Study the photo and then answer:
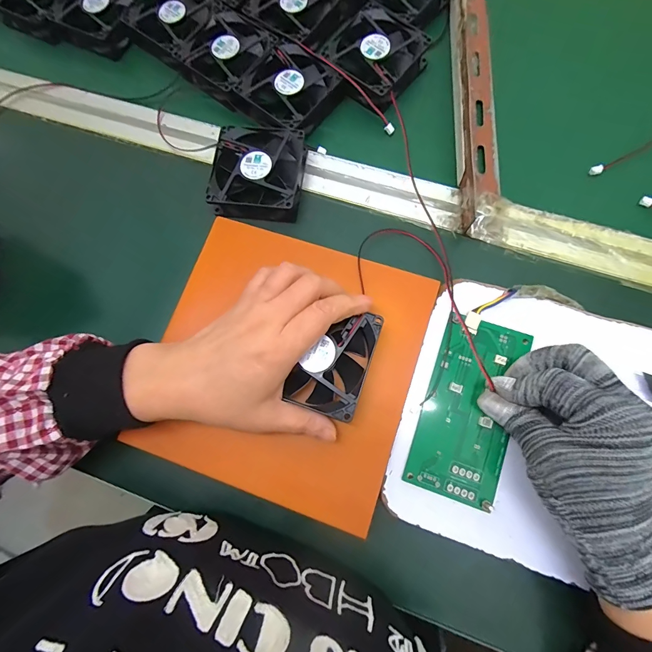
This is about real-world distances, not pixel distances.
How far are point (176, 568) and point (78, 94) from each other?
0.468 m

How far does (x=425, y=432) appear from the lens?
267 mm

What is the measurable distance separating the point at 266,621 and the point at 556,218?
0.368 m

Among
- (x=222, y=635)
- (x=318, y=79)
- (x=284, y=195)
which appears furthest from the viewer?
(x=318, y=79)

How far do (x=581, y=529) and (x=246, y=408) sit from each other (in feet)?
0.677

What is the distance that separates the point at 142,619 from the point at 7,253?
0.340 meters

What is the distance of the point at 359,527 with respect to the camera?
0.811ft

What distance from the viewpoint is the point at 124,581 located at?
0.184m

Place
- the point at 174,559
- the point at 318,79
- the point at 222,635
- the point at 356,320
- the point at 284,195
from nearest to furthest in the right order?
the point at 222,635, the point at 174,559, the point at 356,320, the point at 284,195, the point at 318,79

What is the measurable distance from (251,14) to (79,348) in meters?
0.367

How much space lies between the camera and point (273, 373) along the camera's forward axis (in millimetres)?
228

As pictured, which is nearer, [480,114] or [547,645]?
[547,645]

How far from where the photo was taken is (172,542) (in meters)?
0.210

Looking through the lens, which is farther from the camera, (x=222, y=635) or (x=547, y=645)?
(x=547, y=645)

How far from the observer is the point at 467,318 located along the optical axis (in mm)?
278

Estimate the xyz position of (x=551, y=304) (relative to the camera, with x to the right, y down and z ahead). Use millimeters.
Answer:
(180, -17, 282)

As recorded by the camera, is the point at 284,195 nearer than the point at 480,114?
Yes

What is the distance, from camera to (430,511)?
25.7 centimetres

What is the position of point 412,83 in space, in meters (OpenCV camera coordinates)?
(0.089, -0.250, 0.364)

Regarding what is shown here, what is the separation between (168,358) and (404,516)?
200 mm

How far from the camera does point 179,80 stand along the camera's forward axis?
1.185 feet

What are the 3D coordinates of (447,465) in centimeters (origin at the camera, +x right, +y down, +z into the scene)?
(8.9, 10.2, 26.0)

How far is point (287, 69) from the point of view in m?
0.340
